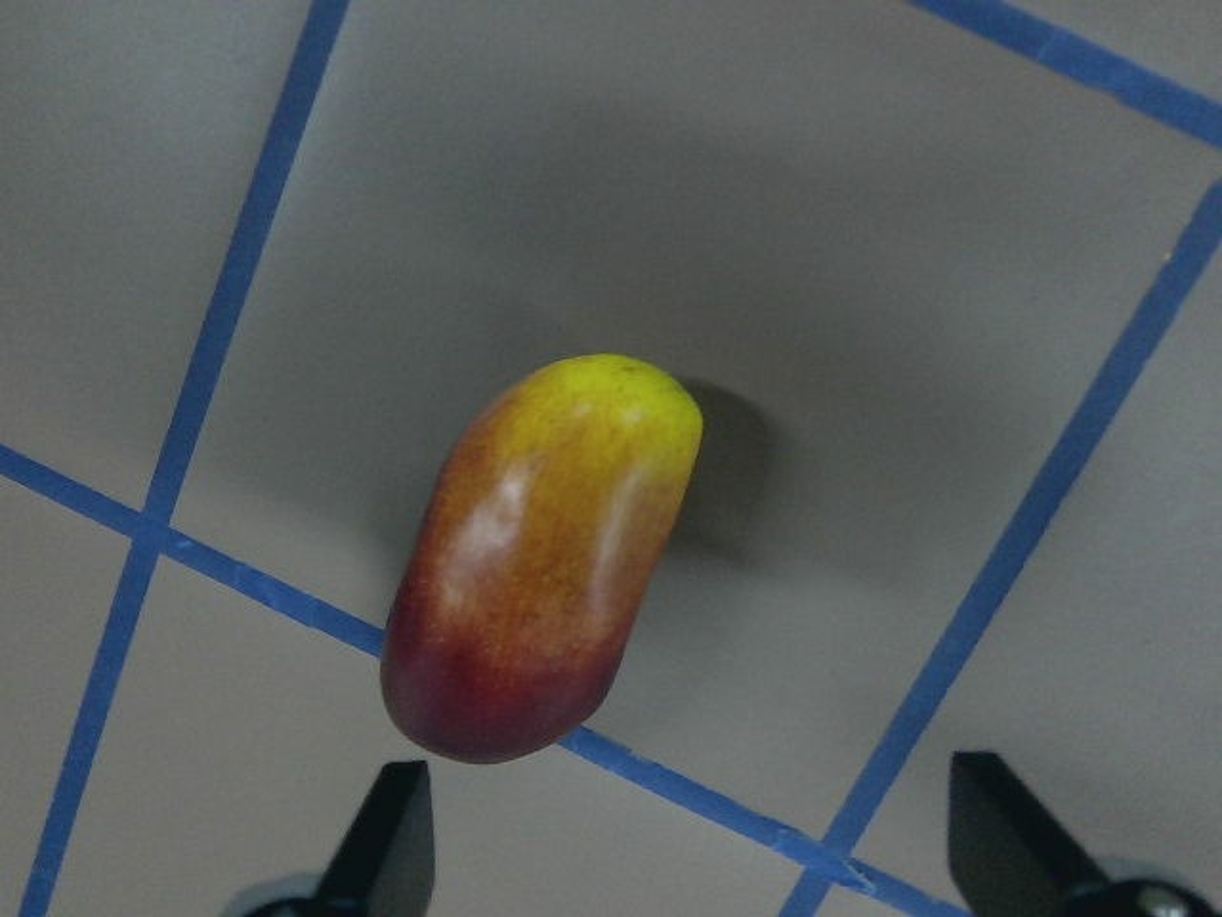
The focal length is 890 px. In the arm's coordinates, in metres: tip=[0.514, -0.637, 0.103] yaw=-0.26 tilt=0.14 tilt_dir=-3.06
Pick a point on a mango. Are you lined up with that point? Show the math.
Mango: pixel (558, 495)
Going straight down, the gripper lands at: (706, 597)
Offset right in the picture ~ -0.033 m
Offset up in the picture ~ 0.042 m
Picture right, in the arm's axes = (cos(yaw), sin(yaw)) = (cos(-0.26), sin(-0.26)) = (0.966, -0.257)
Picture up, in the arm's axes = (-sin(yaw), cos(yaw)) = (0.257, 0.966)
Move = offset right * picture right + offset up * picture up = -0.033 * (0.966, -0.257) + 0.042 * (0.257, 0.966) = (-0.021, 0.049) m
Goal = tip + move = (0.514, -0.637) + (-0.021, 0.049) = (0.493, -0.588) m
Distance to move = sqrt((-0.021)**2 + 0.049**2) = 0.053 m
Lined up (within 0.02 m)? 0.053 >= 0.02, so no
